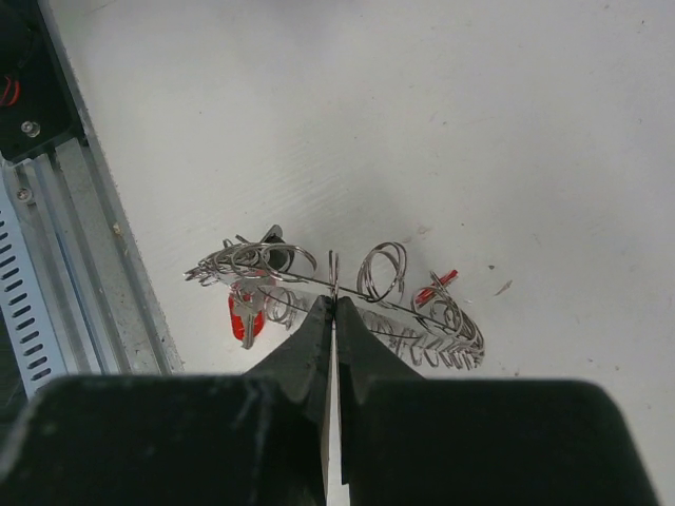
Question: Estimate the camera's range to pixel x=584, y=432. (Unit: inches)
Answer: 1.2 in

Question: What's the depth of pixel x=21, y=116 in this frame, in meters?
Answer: 0.344 m

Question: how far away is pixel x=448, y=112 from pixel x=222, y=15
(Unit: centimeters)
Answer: 20.5 cm

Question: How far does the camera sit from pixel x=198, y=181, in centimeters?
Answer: 32.1 cm

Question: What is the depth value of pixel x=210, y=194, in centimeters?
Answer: 31.8 cm

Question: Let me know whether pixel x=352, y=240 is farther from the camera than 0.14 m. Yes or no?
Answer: yes

